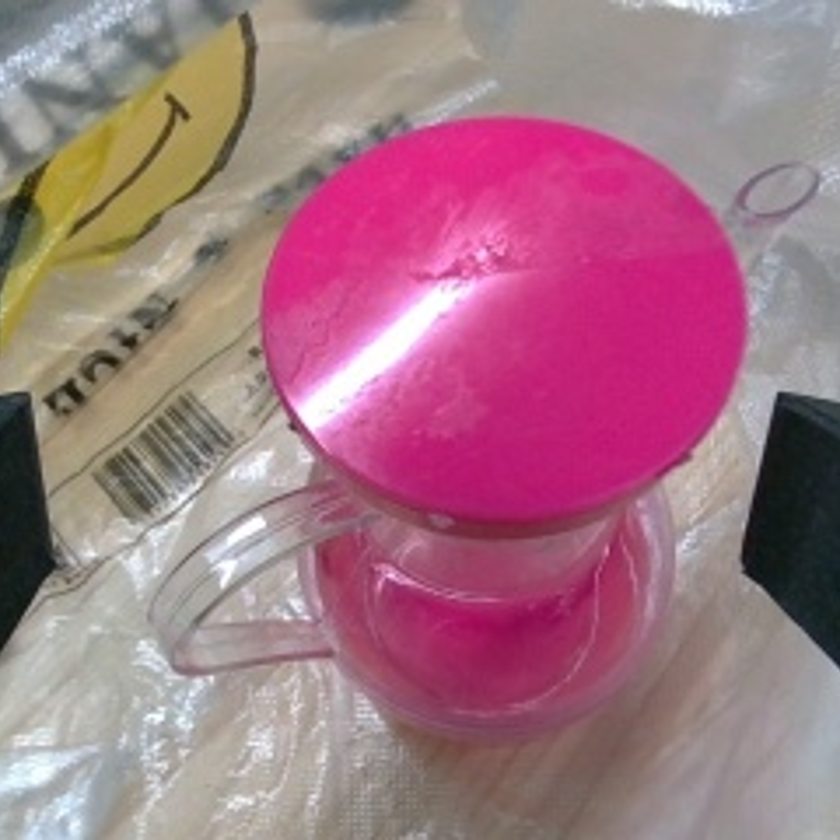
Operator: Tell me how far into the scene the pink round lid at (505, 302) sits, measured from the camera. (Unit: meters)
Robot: Roughly 0.068 meters.
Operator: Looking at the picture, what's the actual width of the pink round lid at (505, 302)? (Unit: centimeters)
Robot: Maybe 4.1 centimeters.
